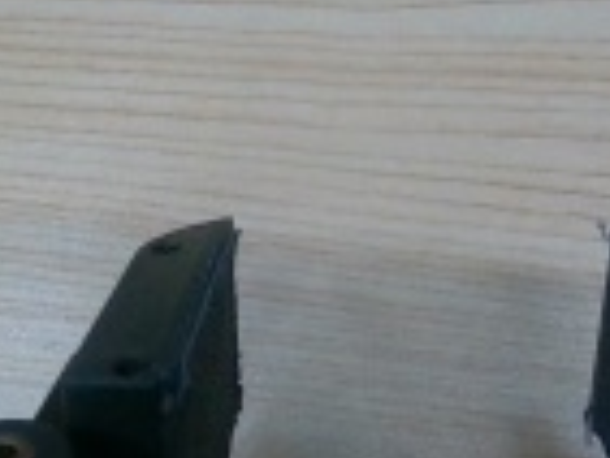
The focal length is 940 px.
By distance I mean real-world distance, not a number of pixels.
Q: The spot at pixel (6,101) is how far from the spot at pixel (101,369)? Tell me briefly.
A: They're about 9.1 cm apart.
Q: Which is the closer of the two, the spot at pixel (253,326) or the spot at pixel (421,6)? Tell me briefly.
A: It looks like the spot at pixel (253,326) is nearer.
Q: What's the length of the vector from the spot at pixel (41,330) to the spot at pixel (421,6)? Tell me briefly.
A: I get 8.1 cm.
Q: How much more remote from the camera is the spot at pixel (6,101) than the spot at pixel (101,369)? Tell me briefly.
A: 7.9 cm farther.
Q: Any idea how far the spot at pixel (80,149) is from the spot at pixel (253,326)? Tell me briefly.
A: The distance is about 4.1 cm.
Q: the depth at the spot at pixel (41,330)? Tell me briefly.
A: 12.7 cm or so.
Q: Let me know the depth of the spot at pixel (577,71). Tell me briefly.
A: Looks like 14.8 cm.
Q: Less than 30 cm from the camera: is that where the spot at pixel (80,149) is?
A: yes
